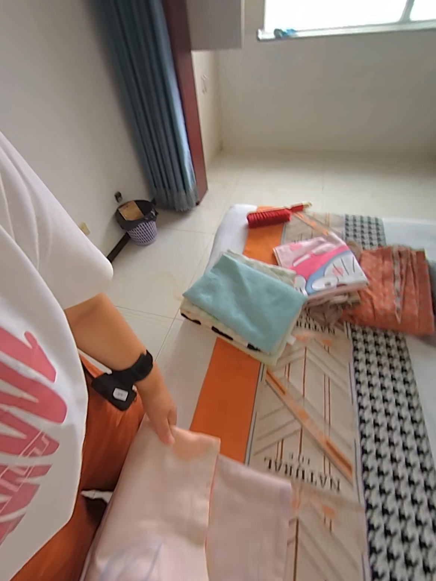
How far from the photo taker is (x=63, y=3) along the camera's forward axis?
1006mm

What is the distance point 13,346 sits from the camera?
0.504 ft

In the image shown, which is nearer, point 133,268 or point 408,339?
point 408,339

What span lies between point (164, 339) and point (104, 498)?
2.546ft

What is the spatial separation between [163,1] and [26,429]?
151.6cm

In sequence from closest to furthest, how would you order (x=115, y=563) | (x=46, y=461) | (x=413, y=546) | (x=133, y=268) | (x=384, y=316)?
(x=46, y=461) < (x=115, y=563) < (x=413, y=546) < (x=384, y=316) < (x=133, y=268)

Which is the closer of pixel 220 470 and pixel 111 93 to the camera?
pixel 220 470

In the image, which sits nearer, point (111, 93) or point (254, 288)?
point (254, 288)

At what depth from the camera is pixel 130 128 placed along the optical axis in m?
1.42

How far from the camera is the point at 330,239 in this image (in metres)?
0.87

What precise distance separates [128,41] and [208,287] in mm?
1236

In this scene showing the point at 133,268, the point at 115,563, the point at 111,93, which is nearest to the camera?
the point at 115,563

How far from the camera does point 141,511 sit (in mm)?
391

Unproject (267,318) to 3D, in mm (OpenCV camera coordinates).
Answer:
(121, 69, 586)

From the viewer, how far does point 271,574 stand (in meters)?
0.40

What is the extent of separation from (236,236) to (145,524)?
78.9cm

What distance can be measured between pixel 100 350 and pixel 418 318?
747 mm

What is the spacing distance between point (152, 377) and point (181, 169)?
153.9 centimetres

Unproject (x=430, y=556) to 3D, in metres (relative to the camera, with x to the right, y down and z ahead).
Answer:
(0.354, 0.444, 0.401)

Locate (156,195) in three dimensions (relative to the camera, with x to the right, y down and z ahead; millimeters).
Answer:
(-455, -701, 1779)

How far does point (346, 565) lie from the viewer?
15.80 inches

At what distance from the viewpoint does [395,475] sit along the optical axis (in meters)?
0.47

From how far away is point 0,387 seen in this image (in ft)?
0.49
